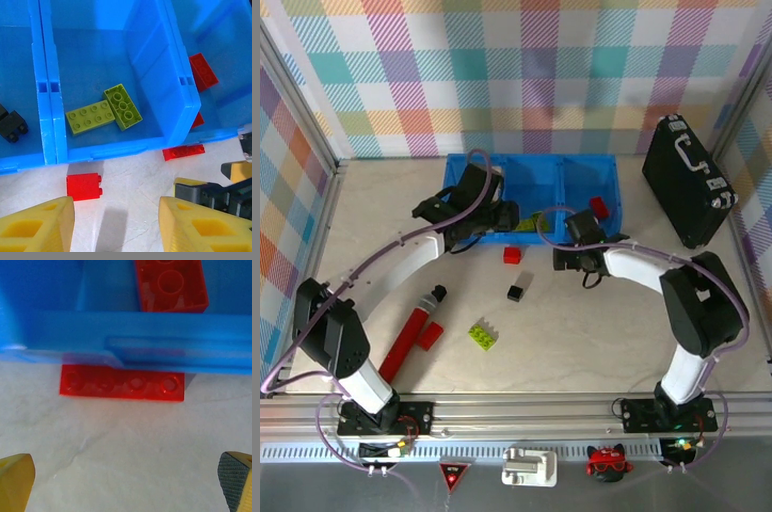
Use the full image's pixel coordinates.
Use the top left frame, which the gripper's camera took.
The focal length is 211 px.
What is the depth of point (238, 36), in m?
0.331
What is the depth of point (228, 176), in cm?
31.4
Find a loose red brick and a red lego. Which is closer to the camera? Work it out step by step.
Loose red brick: pixel (84, 186), depth ~ 25.9 cm
Red lego: pixel (203, 71), depth ~ 37.1 cm
Comparison: 25.9 < 37.1
Closer: loose red brick
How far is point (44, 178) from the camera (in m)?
0.278
